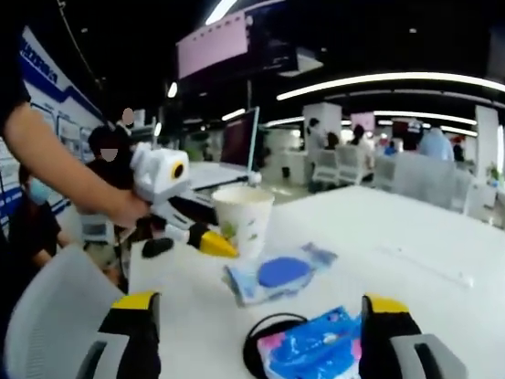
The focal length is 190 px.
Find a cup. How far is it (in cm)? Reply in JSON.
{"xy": [243, 207], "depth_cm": 21.1}
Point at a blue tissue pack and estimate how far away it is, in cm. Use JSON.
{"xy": [276, 276], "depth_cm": 35.7}
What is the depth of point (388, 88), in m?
3.340
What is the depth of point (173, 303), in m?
0.301
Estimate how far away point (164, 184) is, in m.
0.232
